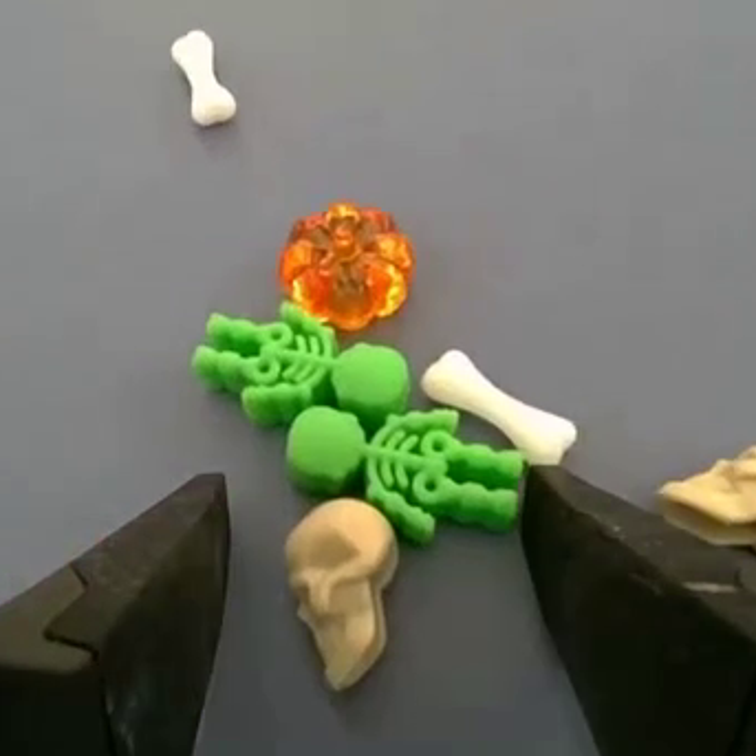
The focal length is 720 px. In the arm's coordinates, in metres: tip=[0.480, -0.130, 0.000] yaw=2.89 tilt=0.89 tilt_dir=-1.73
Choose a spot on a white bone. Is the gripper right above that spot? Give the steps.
White bone: pixel (459, 386)
Spot straight below the gripper: (378, 516)
Error right in the image ≈ 0.014 m
Error up in the image ≈ 0.019 m
Image right, in the arm's axes = (cos(yaw), sin(yaw)) = (cos(2.89), sin(2.89)) = (-0.969, 0.249)
Image up, in the arm's axes = (-sin(yaw), cos(yaw)) = (-0.249, -0.969)
Move = error right × image right + error up × image up = 0.014 × (-0.969, 0.249) + 0.019 × (-0.249, -0.969) = (-0.018, -0.015) m
New position = tip + move = (0.480, -0.130) + (-0.018, -0.015) = (0.462, -0.145) m
Distance to move = √((-0.018)² + (-0.015)²) = 0.023 m
Lined up (within 0.02 m)? 0.023 ≥ 0.02, so no
